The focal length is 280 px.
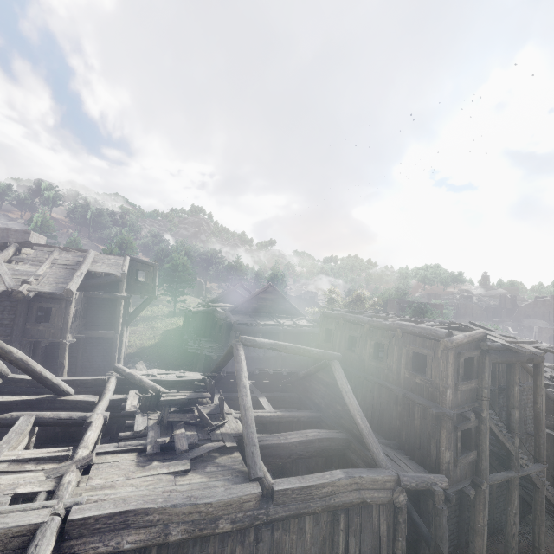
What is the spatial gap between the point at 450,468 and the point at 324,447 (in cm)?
483

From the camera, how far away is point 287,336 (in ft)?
92.7

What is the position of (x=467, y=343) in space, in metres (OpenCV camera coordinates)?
(7.80, 2.70, 11.31)

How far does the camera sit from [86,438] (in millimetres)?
8547

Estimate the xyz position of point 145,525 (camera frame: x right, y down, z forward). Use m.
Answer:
(-2.98, 5.63, 6.29)

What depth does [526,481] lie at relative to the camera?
46.6 feet

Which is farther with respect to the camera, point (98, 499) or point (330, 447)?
point (330, 447)

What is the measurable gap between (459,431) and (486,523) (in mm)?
3832

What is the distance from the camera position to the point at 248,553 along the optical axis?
23.3 ft

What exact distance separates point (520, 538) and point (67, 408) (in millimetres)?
23321

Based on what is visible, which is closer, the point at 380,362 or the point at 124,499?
the point at 124,499

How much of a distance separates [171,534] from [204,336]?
2349cm

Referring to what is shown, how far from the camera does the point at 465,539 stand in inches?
549

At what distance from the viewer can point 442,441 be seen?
34.8 ft

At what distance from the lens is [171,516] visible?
6512mm

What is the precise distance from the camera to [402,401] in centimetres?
1238

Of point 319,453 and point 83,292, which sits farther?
point 83,292

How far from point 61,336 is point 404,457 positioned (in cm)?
1938

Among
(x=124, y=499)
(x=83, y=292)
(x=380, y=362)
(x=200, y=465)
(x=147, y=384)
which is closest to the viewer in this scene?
(x=124, y=499)

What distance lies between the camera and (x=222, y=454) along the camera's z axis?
351 inches

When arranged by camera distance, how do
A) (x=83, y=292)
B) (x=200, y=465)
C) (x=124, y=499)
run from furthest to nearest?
(x=83, y=292), (x=200, y=465), (x=124, y=499)

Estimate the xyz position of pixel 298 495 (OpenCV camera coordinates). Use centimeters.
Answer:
(59, 607, 770)

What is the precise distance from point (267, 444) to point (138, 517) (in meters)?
4.49
